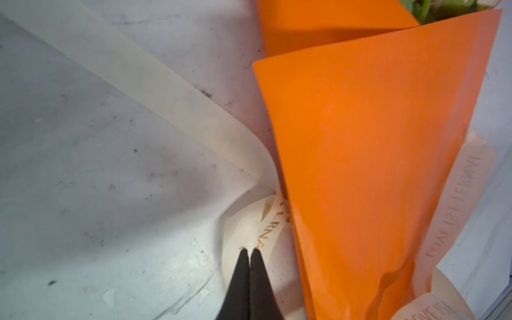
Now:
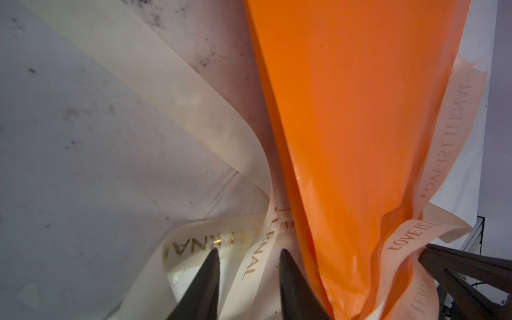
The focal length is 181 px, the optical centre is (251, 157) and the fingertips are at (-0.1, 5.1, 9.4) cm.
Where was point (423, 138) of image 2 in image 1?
[428, 202]
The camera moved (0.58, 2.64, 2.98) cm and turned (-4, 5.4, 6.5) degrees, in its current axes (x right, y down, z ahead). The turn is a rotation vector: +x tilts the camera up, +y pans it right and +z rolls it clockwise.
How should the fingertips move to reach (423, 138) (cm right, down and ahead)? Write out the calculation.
Match in image 1: (428, 202)
Lens distortion: small, but non-square pixels can throw off triangulation
Estimated depth ≈ 17.2 cm
Right of the camera = (x − centre x) × depth / focal length = (423 − 251) × 17.2 / 181 = 16.3 cm
Down from the camera = (y − centre y) × depth / focal length = (138 − 157) × 17.2 / 181 = -1.8 cm
Offset = (right, down, depth) − fingertips = (16.3, -1.8, 17.2) − (-0.1, 5.1, 9.4) = (16.4, -6.9, 7.8) cm
Would closing now pinch that exact spot? no
